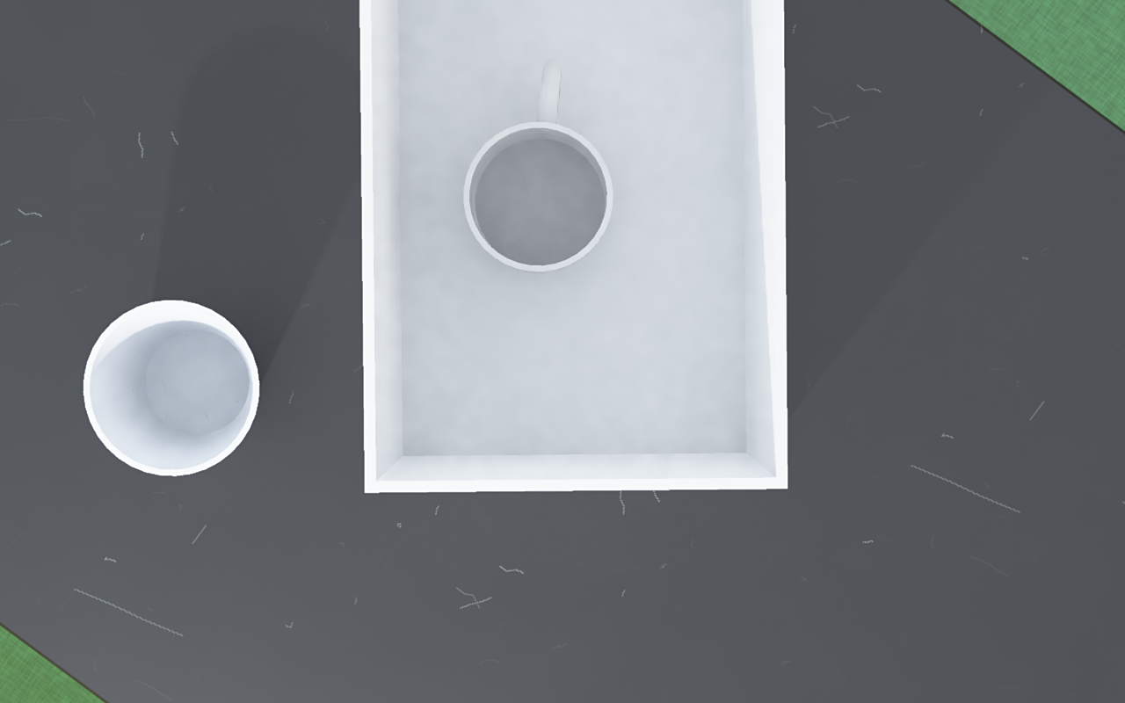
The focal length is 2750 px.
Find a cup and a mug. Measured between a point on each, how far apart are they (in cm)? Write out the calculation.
Cup: pixel (171, 387), depth ≈ 151.8 cm
Mug: pixel (539, 190), depth ≈ 151.3 cm
Offset across the image ≈ 23.0 cm
Depth offset = 151.8 − 151.3 = 0.5 cm
Straight-line distance = √(offset across the image² + depth offset²) = √(23.0² + 0.5²) = 23.0 cm
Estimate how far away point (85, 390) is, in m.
1.416
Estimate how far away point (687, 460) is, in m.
1.447
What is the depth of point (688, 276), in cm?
151.7
